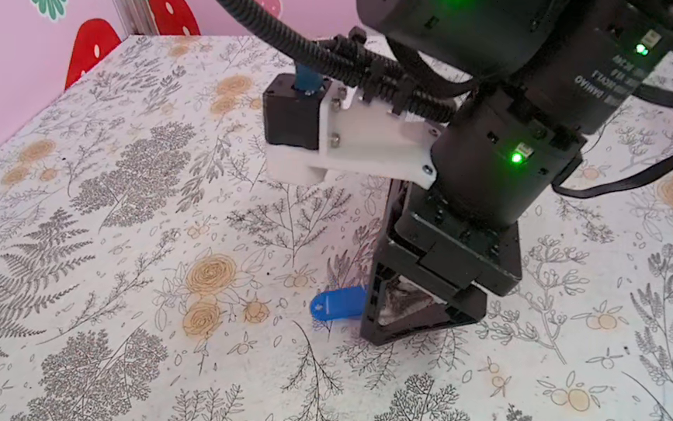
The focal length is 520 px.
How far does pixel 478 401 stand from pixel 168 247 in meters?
0.267

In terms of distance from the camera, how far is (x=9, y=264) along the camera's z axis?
0.437m

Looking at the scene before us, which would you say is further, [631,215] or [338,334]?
[631,215]

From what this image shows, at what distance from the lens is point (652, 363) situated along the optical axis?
0.949 feet

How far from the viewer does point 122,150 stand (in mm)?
544

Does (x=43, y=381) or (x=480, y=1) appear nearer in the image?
(x=480, y=1)

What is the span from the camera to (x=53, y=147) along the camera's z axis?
569 millimetres

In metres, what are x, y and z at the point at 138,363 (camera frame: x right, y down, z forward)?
(-0.134, 0.098, 0.342)

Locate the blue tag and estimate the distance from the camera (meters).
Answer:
[335, 304], 0.337 meters

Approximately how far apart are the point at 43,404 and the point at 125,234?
0.500 feet

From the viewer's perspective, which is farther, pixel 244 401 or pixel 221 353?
pixel 221 353

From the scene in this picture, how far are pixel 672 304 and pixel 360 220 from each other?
217mm

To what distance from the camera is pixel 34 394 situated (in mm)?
335

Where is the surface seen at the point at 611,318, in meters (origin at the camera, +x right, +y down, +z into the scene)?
(0.169, 0.064, 0.315)

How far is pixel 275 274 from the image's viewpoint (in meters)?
0.384

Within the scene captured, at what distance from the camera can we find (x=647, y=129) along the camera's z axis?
1.451ft

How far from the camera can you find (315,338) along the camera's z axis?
33.6 centimetres

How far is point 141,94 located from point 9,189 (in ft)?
0.584
